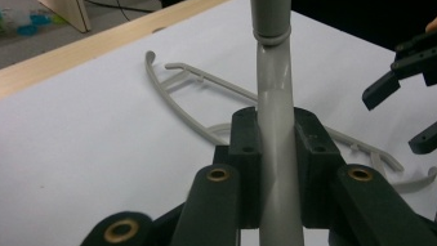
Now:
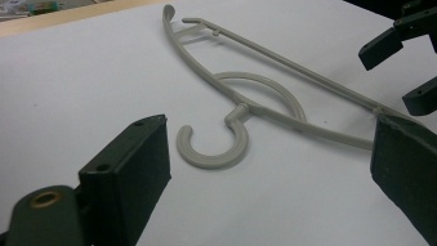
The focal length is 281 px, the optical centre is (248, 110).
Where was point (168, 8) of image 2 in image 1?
[149, 54]
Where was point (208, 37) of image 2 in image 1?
[192, 81]
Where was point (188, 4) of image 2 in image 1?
[165, 40]
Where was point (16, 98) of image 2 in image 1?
[21, 181]
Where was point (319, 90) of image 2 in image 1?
hidden
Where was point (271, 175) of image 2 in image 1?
hidden
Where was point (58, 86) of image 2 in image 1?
[60, 161]
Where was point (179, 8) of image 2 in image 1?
[157, 47]
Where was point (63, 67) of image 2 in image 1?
[58, 136]
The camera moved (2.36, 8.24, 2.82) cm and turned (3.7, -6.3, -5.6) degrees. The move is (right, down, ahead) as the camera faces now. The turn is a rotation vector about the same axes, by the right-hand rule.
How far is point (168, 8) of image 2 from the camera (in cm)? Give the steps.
In image 1: (149, 54)
Lens distortion: small
Without the rotation = (149, 54) rotated by (-3.7, 6.3, 5.6) degrees = (188, 67)
Disparity in y = 67 - 8 = 59 px
Pixels from centre = 67 - 110 = -43 px
Depth = (focal length × move down - pixels from centre × move ahead) / disparity = (281 × 8.24 - (-43) × 2.82) / 59 = (2315.44 - (-121.26)) / 59 = 2436.7 / 59 = 41.3 cm
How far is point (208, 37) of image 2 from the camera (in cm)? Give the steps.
In image 1: (192, 81)
Lens distortion: small
Without the rotation = (192, 81) rotated by (-3.7, 6.3, 5.6) degrees = (226, 96)
Disparity in y = 96 - 37 = 59 px
Pixels from centre = 96 - 110 = -14 px
Depth = (focal length × move down - pixels from centre × move ahead) / disparity = (281 × 8.24 - (-14) × 2.82) / 59 = (2315.44 - (-39.48)) / 59 = 2354.92 / 59 = 39.9 cm
